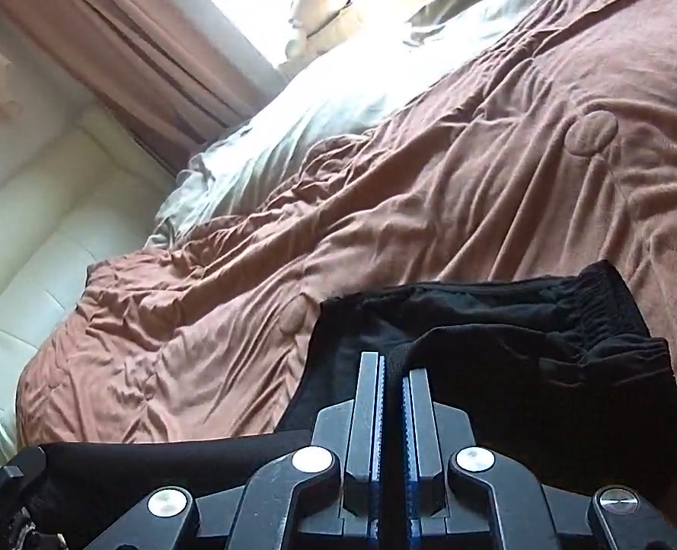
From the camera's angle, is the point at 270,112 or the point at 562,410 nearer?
the point at 562,410

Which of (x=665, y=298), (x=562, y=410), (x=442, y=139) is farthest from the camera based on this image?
(x=442, y=139)

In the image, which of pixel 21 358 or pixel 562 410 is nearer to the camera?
pixel 562 410

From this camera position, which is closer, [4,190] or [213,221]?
[213,221]

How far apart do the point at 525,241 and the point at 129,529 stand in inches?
12.98

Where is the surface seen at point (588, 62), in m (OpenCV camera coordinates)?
(0.243, -0.210, 0.403)

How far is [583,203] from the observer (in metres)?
0.317

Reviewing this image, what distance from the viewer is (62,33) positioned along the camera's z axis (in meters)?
1.260

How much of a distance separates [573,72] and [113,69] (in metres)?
1.445

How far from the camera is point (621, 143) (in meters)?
0.315

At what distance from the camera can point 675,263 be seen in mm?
237

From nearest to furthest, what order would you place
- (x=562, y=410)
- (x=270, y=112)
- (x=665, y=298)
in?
(x=562, y=410)
(x=665, y=298)
(x=270, y=112)

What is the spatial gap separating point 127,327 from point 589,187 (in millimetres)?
804

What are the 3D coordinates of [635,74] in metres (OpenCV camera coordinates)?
(0.252, -0.172, 0.337)

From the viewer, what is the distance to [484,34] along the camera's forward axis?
2.447 feet

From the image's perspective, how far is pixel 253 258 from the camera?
0.660 m

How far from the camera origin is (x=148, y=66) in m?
1.350

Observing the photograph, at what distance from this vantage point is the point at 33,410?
760mm

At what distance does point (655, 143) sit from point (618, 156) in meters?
0.031

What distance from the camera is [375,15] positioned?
1254 millimetres

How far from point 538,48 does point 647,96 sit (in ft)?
0.695

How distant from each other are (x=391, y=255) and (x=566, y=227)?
16.7 cm

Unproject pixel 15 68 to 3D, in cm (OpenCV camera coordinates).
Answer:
(-114.0, -68.6, 130.4)
